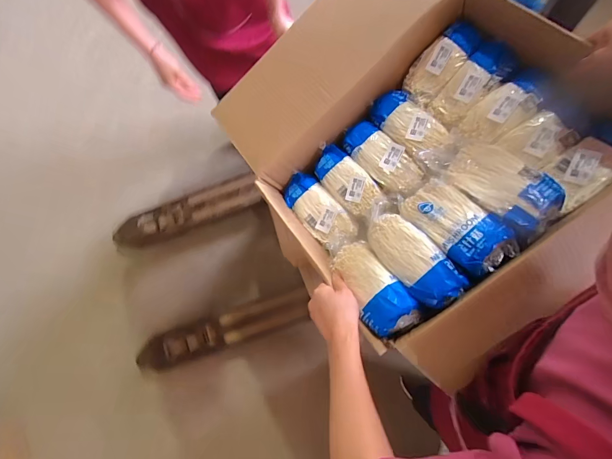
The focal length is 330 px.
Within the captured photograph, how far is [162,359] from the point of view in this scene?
1.264 m

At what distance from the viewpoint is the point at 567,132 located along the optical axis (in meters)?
0.501

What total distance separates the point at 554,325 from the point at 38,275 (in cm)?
196.3

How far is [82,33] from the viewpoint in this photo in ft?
4.546

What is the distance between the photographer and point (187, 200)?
4.607 ft

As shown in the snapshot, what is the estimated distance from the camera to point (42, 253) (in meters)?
1.558

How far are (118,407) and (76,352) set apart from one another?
334 millimetres

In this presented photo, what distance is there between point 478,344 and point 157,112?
75.60 inches

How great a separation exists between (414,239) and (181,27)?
0.858 metres

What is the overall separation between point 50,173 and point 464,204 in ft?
5.689

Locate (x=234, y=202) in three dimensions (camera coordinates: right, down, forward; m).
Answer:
(-0.307, -0.115, 1.409)

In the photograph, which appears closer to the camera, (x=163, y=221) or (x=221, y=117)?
(x=221, y=117)

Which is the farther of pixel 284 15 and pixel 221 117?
pixel 284 15

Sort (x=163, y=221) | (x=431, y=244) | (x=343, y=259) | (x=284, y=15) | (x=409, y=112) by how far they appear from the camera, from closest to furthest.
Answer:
1. (x=431, y=244)
2. (x=343, y=259)
3. (x=409, y=112)
4. (x=284, y=15)
5. (x=163, y=221)

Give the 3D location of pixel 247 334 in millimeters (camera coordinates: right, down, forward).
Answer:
(-226, 406, 1263)

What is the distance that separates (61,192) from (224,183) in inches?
31.19

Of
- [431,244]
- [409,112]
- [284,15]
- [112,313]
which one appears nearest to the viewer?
[431,244]

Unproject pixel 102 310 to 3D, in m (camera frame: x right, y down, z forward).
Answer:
(-1.021, 0.407, 1.637)

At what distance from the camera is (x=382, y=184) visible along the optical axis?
0.603 m

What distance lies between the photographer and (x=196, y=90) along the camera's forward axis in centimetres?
85.9

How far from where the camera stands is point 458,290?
1.481ft

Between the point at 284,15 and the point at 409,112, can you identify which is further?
the point at 284,15

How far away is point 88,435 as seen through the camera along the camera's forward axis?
4.760ft
